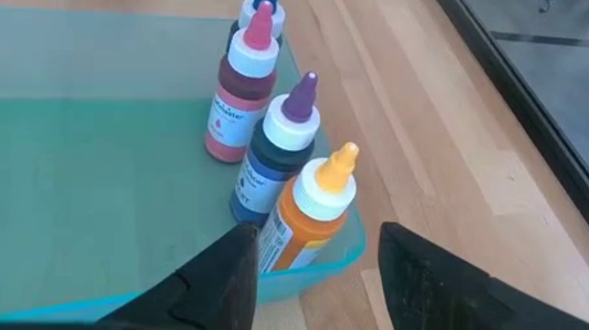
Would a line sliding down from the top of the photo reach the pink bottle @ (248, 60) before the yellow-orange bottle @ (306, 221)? yes
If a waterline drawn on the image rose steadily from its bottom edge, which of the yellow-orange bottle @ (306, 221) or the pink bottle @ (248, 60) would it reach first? the yellow-orange bottle
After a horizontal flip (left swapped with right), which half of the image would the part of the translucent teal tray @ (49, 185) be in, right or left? right
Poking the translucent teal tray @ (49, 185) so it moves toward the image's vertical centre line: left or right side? left
